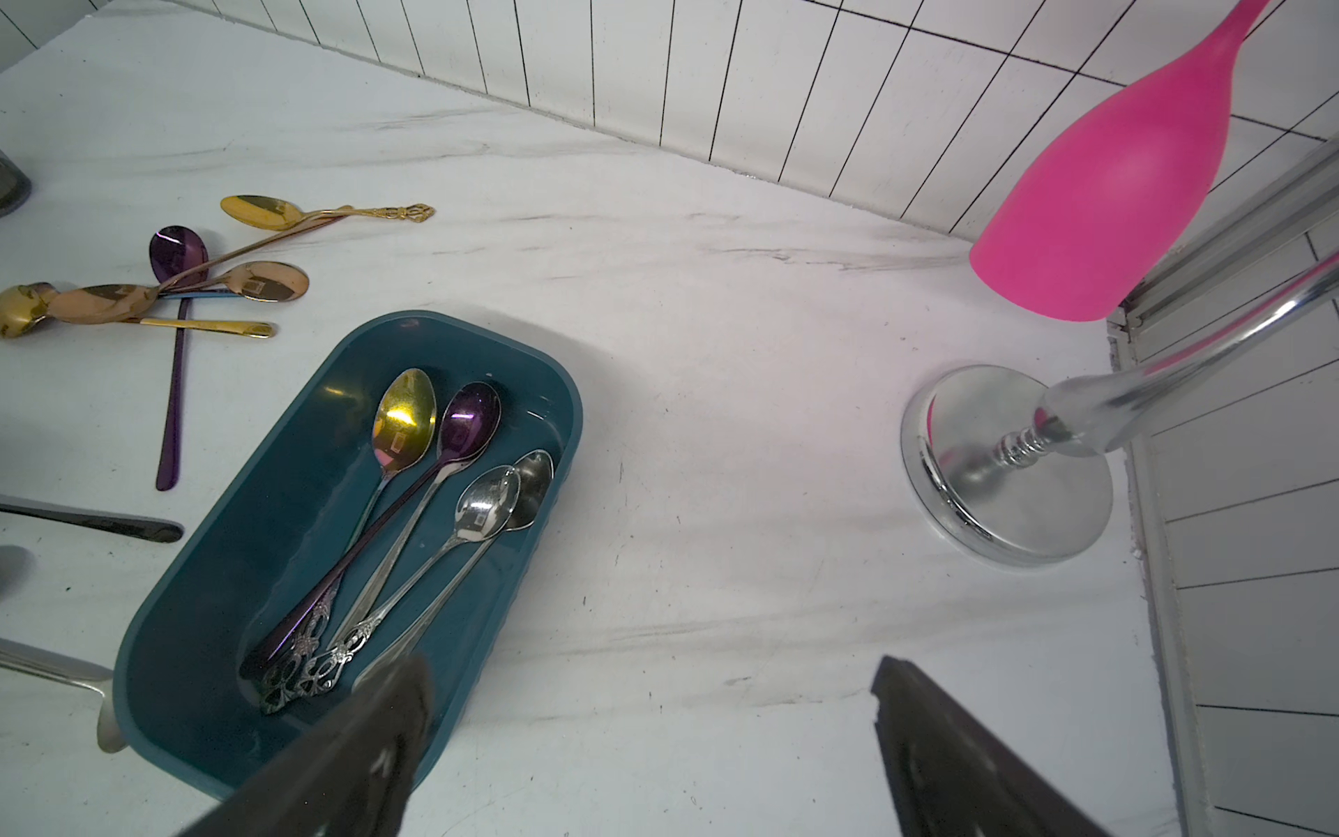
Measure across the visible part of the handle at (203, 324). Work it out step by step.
True size ~ 10.4 cm
Opposite edges: (137, 318), (276, 331)
Apparent size = sqrt((276 - 137)**2 + (331 - 318)**2) = 140 px
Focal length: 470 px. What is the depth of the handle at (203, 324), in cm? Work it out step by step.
Distance from the camera = focal length * true size / apparent size = 470 * 10.4 / 140 = 34.9 cm
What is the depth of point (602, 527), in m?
0.33
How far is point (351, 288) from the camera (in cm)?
39.3
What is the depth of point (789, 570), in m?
0.32
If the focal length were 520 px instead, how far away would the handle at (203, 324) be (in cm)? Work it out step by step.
Distance from the camera = focal length * true size / apparent size = 520 * 10.4 / 140 = 38.6 cm
